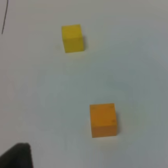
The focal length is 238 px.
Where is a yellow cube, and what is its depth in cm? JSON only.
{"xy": [72, 38], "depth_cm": 46.7}
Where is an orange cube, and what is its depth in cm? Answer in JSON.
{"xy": [102, 120], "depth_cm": 35.8}
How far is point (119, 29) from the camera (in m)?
0.551
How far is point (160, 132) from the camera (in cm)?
38.9
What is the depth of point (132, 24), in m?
0.561
